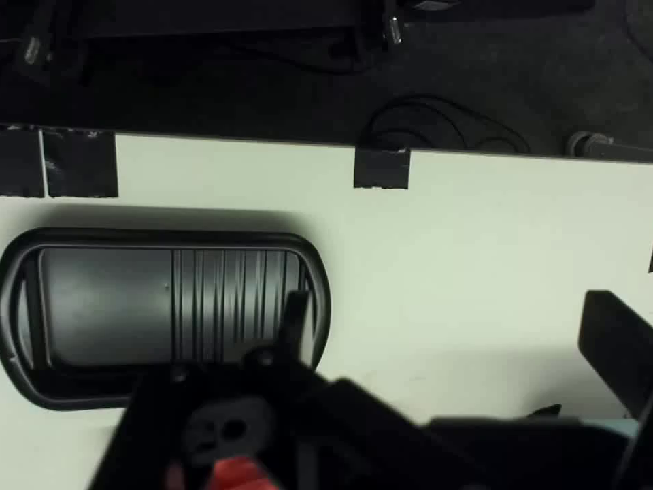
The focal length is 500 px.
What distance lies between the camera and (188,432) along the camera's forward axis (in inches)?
3.69

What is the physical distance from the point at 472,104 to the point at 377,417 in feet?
4.094

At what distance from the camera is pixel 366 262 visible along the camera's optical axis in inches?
18.05

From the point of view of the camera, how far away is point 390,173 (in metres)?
0.438

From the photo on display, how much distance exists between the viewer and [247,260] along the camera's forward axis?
0.431 meters

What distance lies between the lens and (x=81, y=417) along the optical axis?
1.496 feet

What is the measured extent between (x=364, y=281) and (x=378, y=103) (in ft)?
2.702

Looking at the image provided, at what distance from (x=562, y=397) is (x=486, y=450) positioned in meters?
0.528

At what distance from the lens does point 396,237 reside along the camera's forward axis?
456 millimetres

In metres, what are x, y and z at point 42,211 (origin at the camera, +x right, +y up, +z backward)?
(-0.222, 0.026, -0.402)

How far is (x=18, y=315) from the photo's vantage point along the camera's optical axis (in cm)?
40.5

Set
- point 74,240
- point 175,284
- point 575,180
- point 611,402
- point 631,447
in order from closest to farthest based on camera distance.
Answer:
point 631,447, point 74,240, point 175,284, point 575,180, point 611,402

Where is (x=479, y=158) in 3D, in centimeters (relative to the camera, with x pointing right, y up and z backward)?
(13.9, 7.8, -44.8)

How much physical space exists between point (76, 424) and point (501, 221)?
43.1 centimetres

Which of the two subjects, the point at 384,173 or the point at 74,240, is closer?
the point at 74,240

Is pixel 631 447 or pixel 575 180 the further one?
pixel 575 180

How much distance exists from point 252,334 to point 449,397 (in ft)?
0.721

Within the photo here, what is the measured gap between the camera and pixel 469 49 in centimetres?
118.4

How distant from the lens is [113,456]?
8.7 cm

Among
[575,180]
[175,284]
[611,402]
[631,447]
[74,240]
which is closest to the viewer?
[631,447]

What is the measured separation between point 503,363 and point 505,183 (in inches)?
7.55

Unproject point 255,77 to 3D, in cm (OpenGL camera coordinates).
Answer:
(-16.0, 37.9, -113.9)
